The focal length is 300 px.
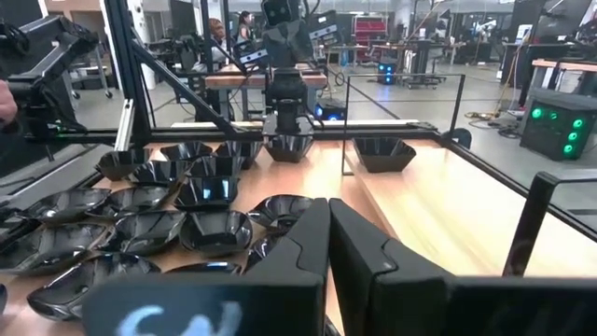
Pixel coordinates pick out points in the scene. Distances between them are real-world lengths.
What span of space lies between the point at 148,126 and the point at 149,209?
1.126 ft

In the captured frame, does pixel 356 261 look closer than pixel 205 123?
Yes

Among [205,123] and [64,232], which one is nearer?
[64,232]

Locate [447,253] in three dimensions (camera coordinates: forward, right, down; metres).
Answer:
(0.333, 0.167, 0.097)

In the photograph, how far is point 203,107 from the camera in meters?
0.686

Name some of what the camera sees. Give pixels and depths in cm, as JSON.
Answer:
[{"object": "plate", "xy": [290, 147], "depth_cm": 60.5}]

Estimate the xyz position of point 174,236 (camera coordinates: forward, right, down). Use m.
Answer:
(0.348, -0.142, 0.082)

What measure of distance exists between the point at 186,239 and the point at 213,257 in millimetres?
38

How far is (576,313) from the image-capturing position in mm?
33

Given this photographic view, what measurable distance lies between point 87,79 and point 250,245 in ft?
12.845

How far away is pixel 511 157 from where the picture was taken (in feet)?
7.546

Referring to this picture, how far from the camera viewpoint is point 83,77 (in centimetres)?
334.8

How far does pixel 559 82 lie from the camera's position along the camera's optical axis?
8.286ft

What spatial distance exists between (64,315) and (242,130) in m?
0.501

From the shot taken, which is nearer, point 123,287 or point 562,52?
point 123,287

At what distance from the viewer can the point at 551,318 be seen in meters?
0.034

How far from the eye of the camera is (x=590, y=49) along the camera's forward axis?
7.860 feet

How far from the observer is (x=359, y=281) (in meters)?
0.070
